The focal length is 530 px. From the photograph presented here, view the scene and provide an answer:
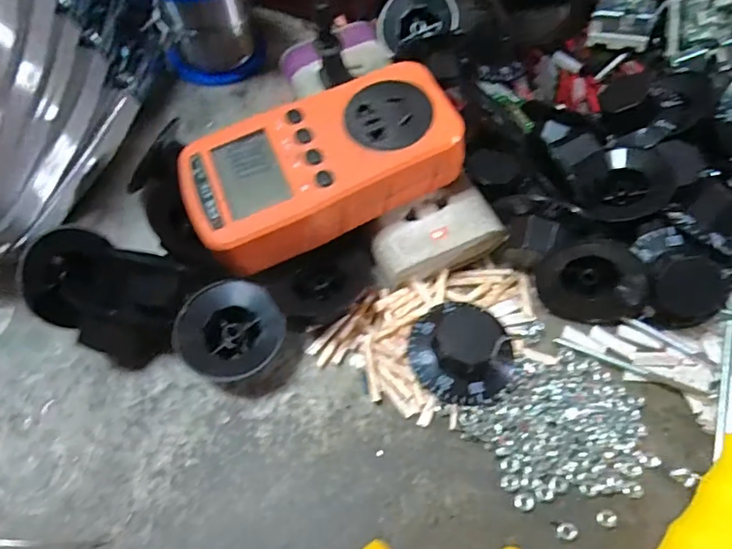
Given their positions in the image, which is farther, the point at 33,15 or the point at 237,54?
the point at 237,54

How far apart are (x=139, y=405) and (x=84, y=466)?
0.033 m

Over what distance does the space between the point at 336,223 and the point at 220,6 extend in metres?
0.179

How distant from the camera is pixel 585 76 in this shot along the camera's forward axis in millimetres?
337

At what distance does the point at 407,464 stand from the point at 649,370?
12.3 centimetres

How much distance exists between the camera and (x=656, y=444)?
0.234 m

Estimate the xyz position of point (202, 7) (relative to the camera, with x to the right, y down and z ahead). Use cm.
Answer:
(-9.9, -16.2, 32.0)

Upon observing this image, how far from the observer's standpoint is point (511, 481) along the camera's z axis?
0.740 ft

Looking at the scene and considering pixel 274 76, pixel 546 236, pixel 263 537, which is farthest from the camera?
pixel 274 76

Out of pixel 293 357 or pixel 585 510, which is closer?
pixel 585 510

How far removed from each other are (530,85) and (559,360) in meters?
0.184

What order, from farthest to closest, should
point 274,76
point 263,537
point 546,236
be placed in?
point 274,76, point 546,236, point 263,537

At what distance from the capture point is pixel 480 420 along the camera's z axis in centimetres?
23.6

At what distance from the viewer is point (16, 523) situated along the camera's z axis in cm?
22.2

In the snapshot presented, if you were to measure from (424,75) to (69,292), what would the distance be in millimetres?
192

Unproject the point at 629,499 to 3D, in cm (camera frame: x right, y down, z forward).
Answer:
(11.1, 9.4, 22.1)

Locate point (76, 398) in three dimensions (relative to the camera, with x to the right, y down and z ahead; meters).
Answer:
(-0.137, 0.058, 0.248)

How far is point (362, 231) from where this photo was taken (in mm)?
264

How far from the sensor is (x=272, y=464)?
0.232m

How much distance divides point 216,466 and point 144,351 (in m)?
0.065

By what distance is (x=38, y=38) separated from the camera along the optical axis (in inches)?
10.09

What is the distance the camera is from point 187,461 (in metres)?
0.233

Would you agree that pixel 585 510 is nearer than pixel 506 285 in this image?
Yes
